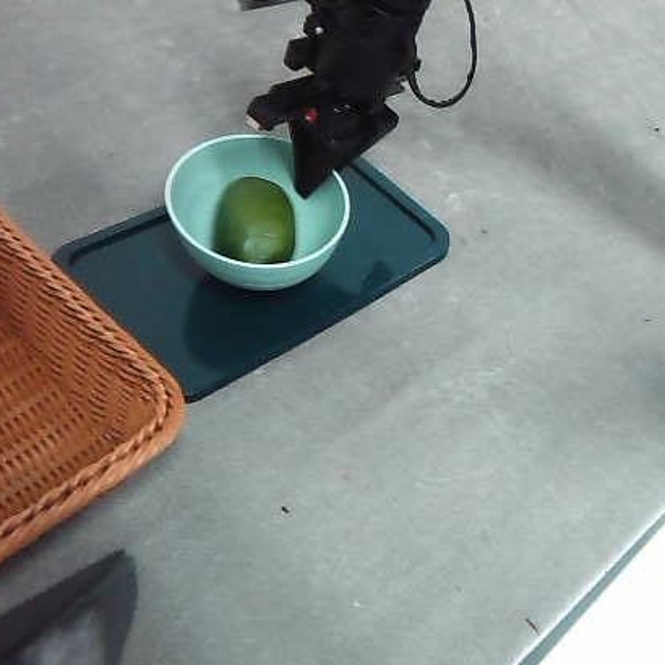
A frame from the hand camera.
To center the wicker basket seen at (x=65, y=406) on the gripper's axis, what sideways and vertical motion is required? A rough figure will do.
21 centimetres to the left / 10 centimetres down.
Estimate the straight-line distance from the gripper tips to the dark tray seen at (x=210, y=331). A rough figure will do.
Around 41 centimetres.
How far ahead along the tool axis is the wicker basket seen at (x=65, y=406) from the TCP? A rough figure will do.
Around 31 centimetres.
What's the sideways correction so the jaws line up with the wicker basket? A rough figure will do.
21 centimetres to the left.
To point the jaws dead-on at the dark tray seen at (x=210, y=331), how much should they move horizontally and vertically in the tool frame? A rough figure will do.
14 centimetres to the left / 7 centimetres down.
